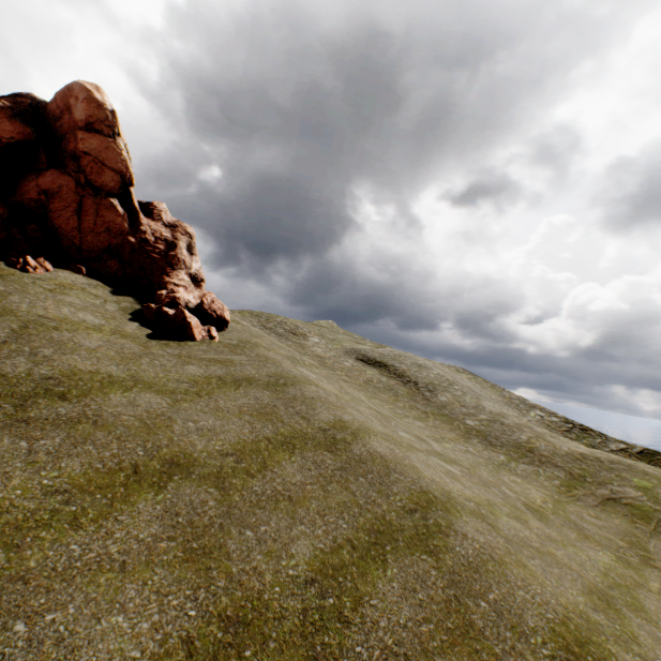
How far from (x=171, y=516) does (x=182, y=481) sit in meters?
0.80

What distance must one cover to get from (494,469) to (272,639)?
16.8m

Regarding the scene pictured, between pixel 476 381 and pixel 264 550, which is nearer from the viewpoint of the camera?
pixel 264 550

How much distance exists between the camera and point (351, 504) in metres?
7.40

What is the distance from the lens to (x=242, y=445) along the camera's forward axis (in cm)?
816

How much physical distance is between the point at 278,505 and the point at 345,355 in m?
30.8

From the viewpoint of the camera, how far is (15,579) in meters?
4.38

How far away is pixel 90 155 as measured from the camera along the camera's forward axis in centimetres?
1421

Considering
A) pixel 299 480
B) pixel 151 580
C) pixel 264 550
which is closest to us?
pixel 151 580

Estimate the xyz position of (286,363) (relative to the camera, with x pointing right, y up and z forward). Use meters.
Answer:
(-1.83, -1.41, 14.27)

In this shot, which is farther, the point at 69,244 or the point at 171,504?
the point at 69,244

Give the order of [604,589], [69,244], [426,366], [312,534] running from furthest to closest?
[426,366], [69,244], [604,589], [312,534]

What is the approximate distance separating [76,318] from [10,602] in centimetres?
860

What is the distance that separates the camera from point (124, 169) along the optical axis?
1515 cm

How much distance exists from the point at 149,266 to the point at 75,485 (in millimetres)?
12387

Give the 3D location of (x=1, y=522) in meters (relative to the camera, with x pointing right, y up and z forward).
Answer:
(-4.71, -2.75, 4.93)

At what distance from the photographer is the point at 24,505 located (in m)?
5.25

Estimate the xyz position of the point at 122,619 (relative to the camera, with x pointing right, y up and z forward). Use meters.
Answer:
(-2.67, -3.72, 4.41)

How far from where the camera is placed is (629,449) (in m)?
37.9

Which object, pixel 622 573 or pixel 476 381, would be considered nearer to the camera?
pixel 622 573

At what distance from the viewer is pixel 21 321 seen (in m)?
9.28

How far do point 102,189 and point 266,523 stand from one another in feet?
50.2

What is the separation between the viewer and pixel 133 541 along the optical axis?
210 inches
